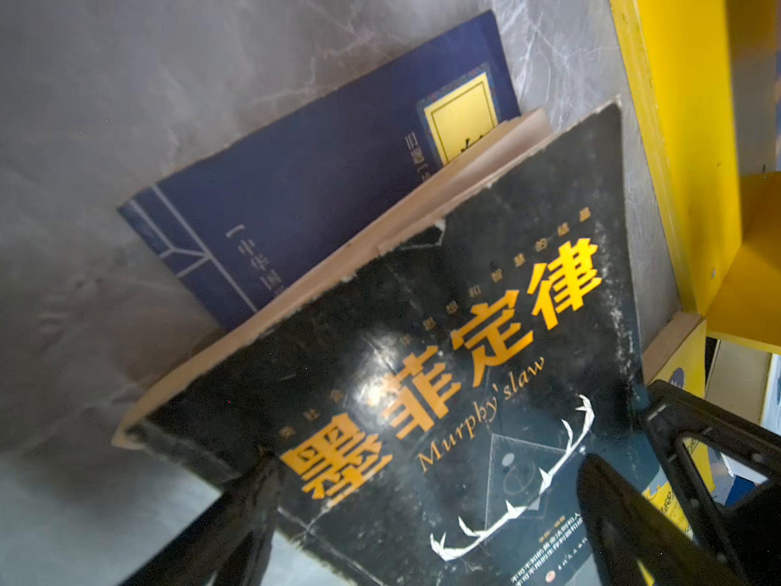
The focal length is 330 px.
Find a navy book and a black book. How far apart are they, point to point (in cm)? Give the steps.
Navy book: at (242, 220), depth ≈ 9.4 cm
Black book: at (434, 377), depth ≈ 10.4 cm
Difference in the image plane ≈ 7.0 cm
Depth difference = 10.4 − 9.4 = 1.0 cm
Total distance = √(difference in the image plane² + depth difference²) = √(7.0² + 1.0²) = 7.1 cm
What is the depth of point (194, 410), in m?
0.079
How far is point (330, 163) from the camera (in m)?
0.102
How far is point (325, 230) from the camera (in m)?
0.105
